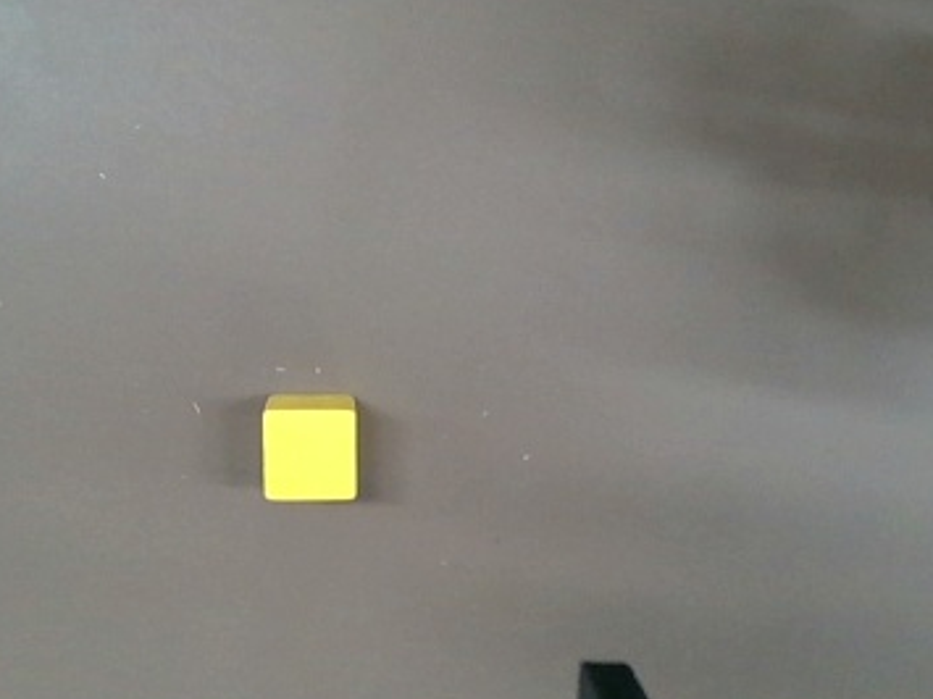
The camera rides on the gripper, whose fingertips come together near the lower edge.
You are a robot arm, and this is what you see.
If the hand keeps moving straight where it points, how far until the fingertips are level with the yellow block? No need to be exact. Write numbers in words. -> Thirty-seven centimetres.
